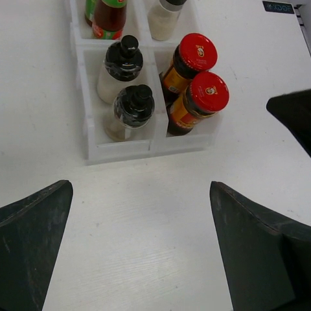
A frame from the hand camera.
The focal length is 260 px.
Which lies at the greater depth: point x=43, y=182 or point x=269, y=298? Point x=43, y=182
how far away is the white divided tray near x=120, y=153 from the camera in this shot About 0.428 metres
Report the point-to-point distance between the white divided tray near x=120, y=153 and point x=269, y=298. About 0.367 metres
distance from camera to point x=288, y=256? About 0.065 metres
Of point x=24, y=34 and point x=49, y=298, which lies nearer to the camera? Point x=49, y=298
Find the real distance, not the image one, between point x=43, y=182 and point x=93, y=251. About 0.138 metres
